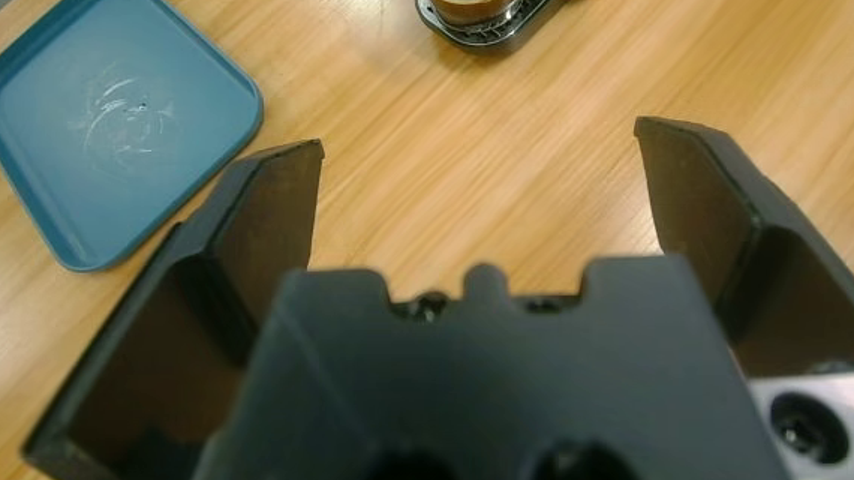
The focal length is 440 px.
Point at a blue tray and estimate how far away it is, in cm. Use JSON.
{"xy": [114, 108], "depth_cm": 33.2}
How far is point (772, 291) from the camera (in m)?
0.076
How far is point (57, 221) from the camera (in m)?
0.304
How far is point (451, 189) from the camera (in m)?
0.279
